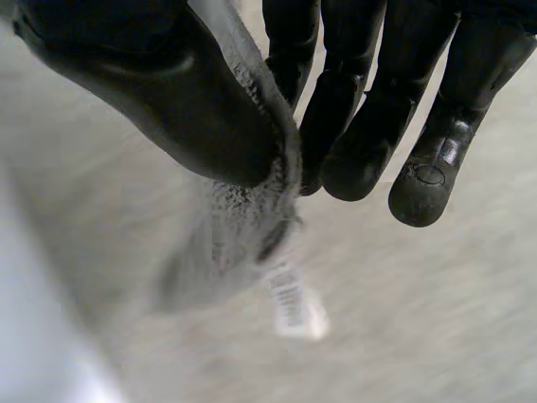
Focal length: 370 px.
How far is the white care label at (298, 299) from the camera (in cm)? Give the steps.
True size ≈ 6.8 cm
Edges: (275, 304), (317, 296)
Apparent size = √((317 − 275)² + (304 − 296)²) = 43 px
Depth = focal length × true size ÷ apparent size = 370 × 6.8 ÷ 43 = 58.5 cm
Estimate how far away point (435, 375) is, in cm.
57.2
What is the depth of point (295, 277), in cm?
59.1
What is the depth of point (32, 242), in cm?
60.8
